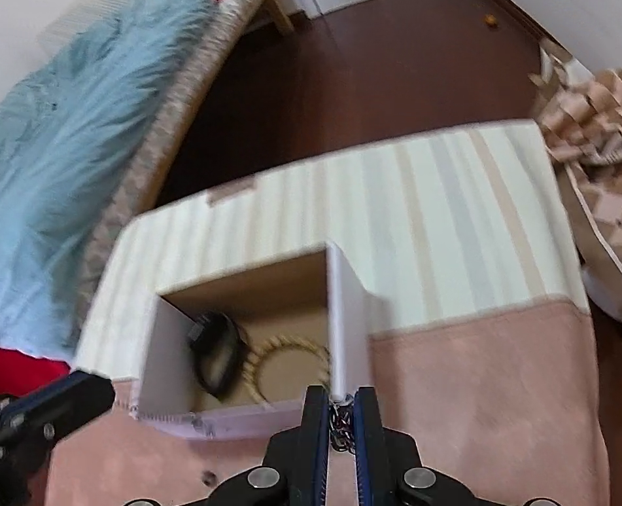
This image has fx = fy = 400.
Give me the depth of the surface at <516, 94>. Roughly 108.0 cm.
depth of the surface at <29, 297> I'd say 48.6 cm.
distance from the surface at <614, 209> to the surface at <516, 94>? Approximately 70.2 cm.
Could you tell me how far apart the surface at <250, 172> and the blue duvet at <68, 164> really are? About 79.4 cm apart.
I'd like the distance from the camera to the blue duvet at <68, 164>. Around 60.5 cm.
